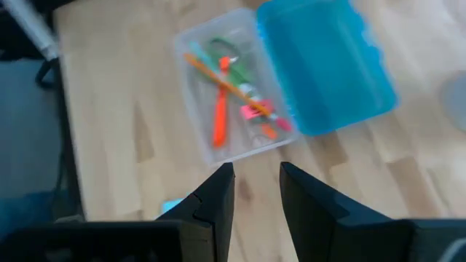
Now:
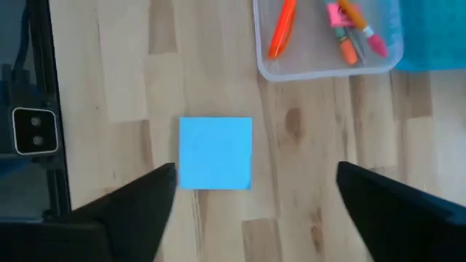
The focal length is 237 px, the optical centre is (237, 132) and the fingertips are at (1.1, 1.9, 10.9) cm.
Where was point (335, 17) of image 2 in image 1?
[247, 113]
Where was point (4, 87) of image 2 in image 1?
[49, 207]
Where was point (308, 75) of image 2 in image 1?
[245, 154]
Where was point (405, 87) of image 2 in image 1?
[320, 146]
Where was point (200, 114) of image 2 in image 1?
[176, 198]
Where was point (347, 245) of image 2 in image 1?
out of view
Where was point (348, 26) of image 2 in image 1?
[259, 116]
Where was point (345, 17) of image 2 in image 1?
[255, 111]
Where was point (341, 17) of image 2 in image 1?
[252, 112]
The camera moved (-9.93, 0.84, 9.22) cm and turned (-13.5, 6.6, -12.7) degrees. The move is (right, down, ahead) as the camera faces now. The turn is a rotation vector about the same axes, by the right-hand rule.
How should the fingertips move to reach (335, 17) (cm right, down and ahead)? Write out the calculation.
In image 1: (247, 113)
Lens distortion: small
Corrected for the turn = (247, 113) rotated by (13.5, -6.6, 12.7) degrees = (230, 55)
Parallax in x = 230 - 335 = -105 px
Pixels from centre = 230 - 237 = -7 px
Depth = (focal length × move right - pixels from centre × move ahead) / parallax = (237 × (-9.93) - (-7) × 9.22) / (-105) = (-2353.41 - (-64.54)) / (-105) = -2288.87 / (-105) = 21.8 cm
Right of the camera = (x - centre x) × depth / focal length = (335 - 237) × 21.8 / 237 = 9.0 cm
Down from the camera = (y - centre y) × depth / focal length = (17 - 132) × 21.8 / 237 = -10.6 cm
From the fingertips = (right, down, depth) - fingertips = (9.0, -10.6, 21.8) - (1.1, 1.9, 10.9) = (7.9, -12.5, 10.9) cm
Would closing now pinch that exact spot? no
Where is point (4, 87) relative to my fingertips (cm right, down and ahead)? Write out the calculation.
In image 1: (49, 207)
Lens distortion: small, but the parallax is too slight for a reliable depth
Estimated depth ≈ 21.1 cm
Right of the camera ≈ -21.0 cm
Down from the camera ≈ -4.0 cm
From the fingertips = (right, down, depth) - fingertips = (-21.0, -4.0, 21.1) - (1.1, 1.9, 10.9) = (-22.1, -5.9, 10.2) cm
Would closing now pinch that exact spot? no
